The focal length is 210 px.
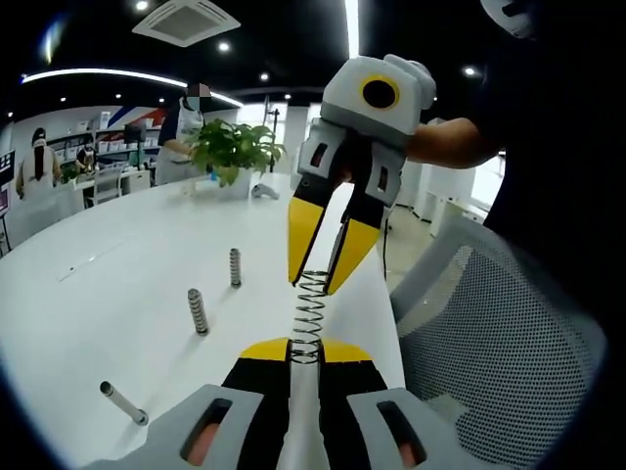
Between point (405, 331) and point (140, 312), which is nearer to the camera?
point (140, 312)

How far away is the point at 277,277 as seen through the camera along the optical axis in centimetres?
32.2

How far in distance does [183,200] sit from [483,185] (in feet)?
16.479

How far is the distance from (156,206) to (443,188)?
4.829 meters

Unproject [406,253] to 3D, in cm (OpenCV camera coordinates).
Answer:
(128.3, 13.2, 253.9)

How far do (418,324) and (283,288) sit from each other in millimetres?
209

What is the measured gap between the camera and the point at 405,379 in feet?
0.643

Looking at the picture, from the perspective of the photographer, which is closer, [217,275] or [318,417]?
[318,417]

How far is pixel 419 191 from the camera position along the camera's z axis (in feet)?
14.353

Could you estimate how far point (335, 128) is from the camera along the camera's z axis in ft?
0.490

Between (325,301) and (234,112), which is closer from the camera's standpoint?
(325,301)

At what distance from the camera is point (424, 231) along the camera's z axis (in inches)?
141.66

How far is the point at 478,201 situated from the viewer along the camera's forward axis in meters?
3.288

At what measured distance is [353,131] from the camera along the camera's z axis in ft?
0.495

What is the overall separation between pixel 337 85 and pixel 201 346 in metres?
0.268

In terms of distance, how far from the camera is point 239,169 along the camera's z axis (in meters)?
0.713

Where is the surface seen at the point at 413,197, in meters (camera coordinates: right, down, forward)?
(2.651, -1.173, 4.747)

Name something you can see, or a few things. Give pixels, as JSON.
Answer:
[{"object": "bare pin", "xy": [122, 402]}, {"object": "mesh office chair", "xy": [489, 333]}]
